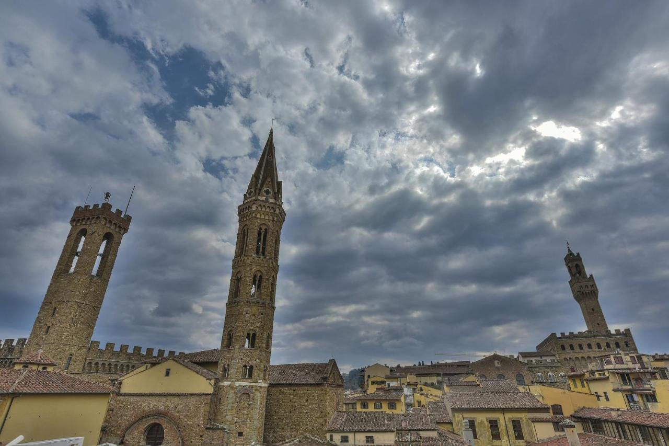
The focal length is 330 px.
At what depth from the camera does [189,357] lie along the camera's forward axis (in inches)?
1422

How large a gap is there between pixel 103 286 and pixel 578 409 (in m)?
55.5

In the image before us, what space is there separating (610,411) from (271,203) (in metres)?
36.9

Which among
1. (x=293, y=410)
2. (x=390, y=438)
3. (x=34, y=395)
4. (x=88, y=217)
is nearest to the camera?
(x=34, y=395)

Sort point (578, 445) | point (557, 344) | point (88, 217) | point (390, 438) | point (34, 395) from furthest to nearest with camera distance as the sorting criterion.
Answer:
point (557, 344) → point (88, 217) → point (390, 438) → point (578, 445) → point (34, 395)

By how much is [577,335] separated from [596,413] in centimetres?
5866

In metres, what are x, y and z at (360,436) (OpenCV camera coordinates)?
(2.14, 17.61, 26.89)

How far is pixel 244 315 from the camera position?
1262 inches

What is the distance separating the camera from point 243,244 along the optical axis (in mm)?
37250

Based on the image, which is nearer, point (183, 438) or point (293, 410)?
point (183, 438)

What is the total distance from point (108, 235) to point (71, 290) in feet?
29.1

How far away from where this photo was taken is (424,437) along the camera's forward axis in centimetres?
2547

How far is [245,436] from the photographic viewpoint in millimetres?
27578

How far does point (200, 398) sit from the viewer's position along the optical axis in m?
28.1

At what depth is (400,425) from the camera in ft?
89.0

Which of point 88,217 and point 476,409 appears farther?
point 88,217

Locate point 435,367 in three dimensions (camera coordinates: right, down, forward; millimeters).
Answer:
(24387, 34965, 78938)

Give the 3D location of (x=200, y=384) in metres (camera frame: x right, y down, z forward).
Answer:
(-11.82, 14.20, 28.72)

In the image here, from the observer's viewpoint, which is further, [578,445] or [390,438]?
[390,438]

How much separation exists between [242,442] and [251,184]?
27332 mm

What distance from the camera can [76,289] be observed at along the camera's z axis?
37.7m

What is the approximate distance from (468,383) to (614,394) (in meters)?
23.5

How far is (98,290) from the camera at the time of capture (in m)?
40.1
